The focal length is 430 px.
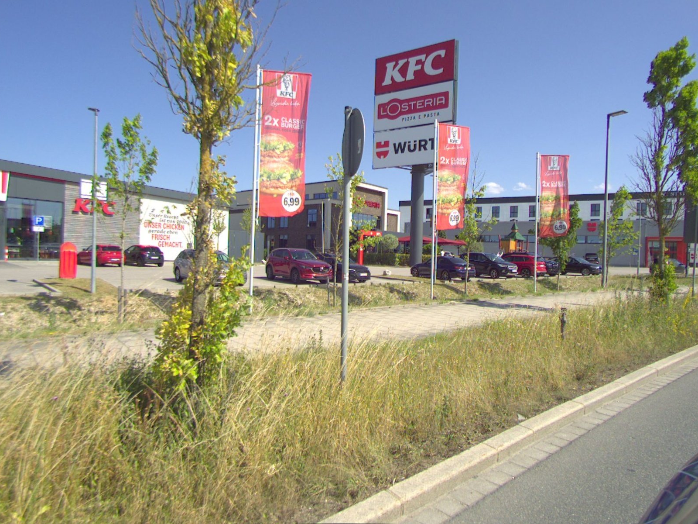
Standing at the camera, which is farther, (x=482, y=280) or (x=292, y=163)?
(x=482, y=280)

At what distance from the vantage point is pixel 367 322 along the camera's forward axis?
28.7ft

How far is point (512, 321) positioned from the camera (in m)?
8.29

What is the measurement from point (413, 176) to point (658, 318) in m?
34.5

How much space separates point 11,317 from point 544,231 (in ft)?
69.4

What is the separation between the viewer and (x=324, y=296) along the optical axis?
18312mm

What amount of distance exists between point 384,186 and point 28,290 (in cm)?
4594

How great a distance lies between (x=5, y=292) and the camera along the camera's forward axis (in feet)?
44.4

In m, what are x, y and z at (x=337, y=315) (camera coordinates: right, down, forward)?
(-0.24, 1.10, 9.29)

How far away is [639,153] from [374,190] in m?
45.6

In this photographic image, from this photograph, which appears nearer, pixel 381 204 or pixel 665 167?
pixel 665 167

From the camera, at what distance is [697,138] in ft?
32.8

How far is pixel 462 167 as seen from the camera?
16.9 meters

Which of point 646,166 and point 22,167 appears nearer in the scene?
point 646,166

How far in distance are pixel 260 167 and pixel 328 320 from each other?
18.0 feet

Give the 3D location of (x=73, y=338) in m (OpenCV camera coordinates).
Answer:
(-4.04, 1.08, 6.33)

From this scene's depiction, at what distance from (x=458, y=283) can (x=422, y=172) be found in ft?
62.6

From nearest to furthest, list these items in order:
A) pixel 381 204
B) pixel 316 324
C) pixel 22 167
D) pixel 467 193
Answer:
pixel 316 324 < pixel 467 193 < pixel 22 167 < pixel 381 204

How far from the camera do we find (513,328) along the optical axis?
7.99 metres

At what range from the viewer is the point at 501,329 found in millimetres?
7844

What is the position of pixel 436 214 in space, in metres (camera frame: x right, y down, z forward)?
(3.34, -1.76, 16.63)

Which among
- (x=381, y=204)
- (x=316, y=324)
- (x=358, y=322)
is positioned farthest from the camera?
(x=381, y=204)

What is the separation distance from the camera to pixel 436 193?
16.6 metres
